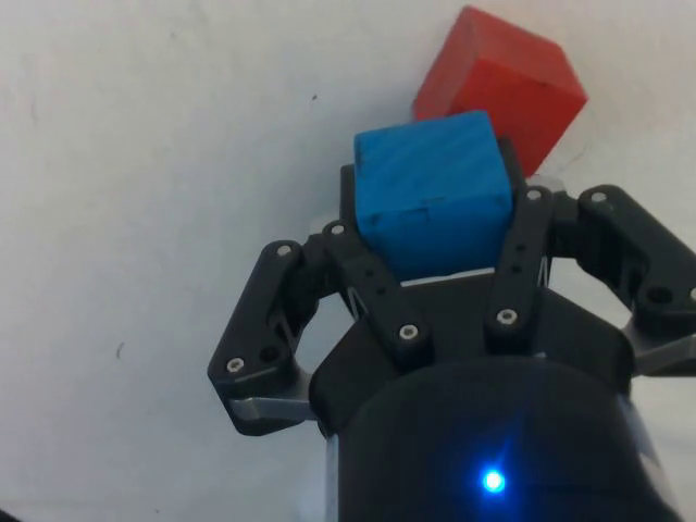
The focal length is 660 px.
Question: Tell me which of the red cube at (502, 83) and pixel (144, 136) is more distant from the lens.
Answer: Pixel (144, 136)

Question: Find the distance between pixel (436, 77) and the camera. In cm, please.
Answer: 28.9 centimetres

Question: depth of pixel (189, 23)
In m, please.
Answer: 0.288 metres

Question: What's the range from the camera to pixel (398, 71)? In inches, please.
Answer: 11.9 inches

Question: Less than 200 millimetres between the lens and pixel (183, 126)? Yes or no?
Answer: No

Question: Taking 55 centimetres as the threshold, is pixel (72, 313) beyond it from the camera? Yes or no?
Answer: No

